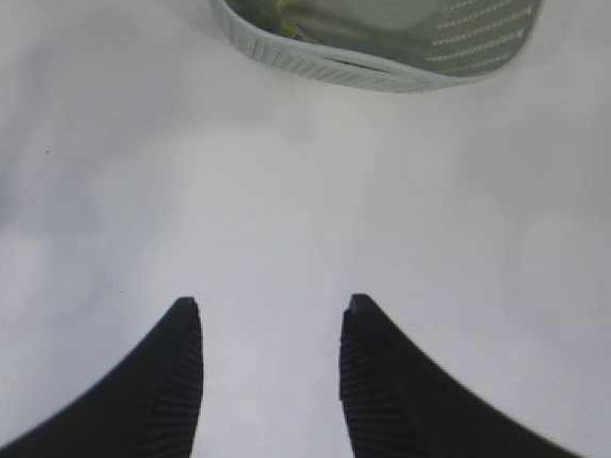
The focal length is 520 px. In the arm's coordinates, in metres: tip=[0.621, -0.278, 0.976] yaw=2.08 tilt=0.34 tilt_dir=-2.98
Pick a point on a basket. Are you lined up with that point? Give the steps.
Basket: pixel (378, 31)
Spot straight below the gripper: (226, 213)
Offset right in the image ≈ 0.095 m
Offset up in the image ≈ 0.108 m
Image right, in the arm's axes = (cos(yaw), sin(yaw)) = (cos(2.08), sin(2.08)) = (-0.487, 0.873)
Image up, in the arm's axes = (-sin(yaw), cos(yaw)) = (-0.873, -0.487)
Move = offset right · image right + offset up · image up = 0.095 · (-0.487, 0.873) + 0.108 · (-0.873, -0.487) = (-0.141, 0.030) m
Target = tip + move = (0.621, -0.278) + (-0.141, 0.030) = (0.480, -0.248) m
Distance to move = √((-0.141)² + 0.030²) = 0.144 m
Lined up (within 0.02 m)? 0.144 ≥ 0.02, so no
